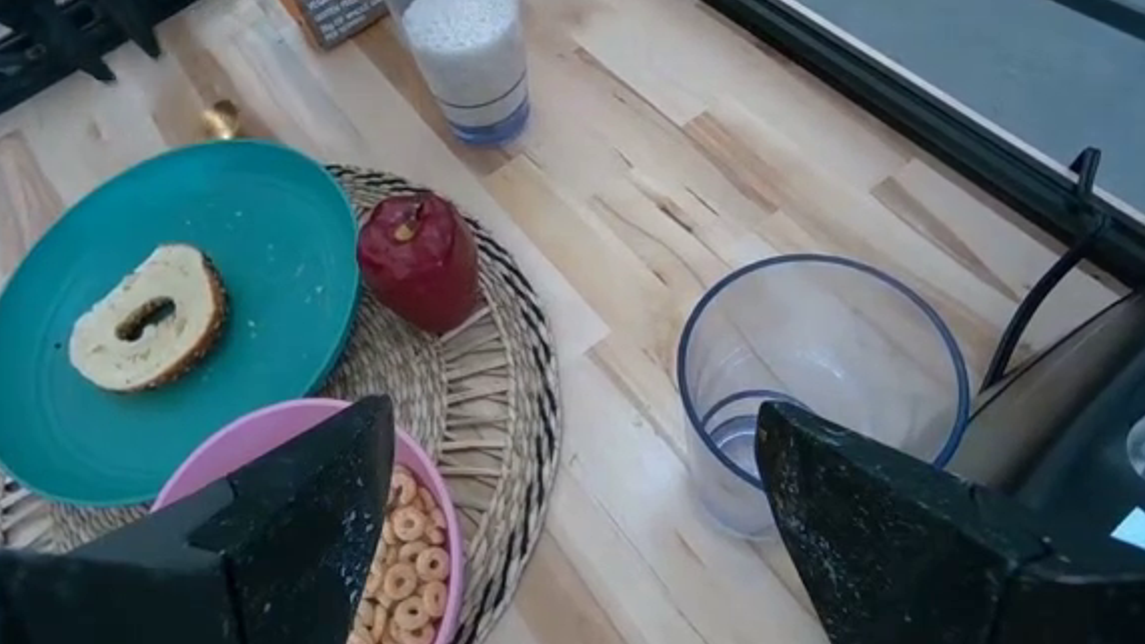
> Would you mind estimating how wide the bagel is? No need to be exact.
10cm.
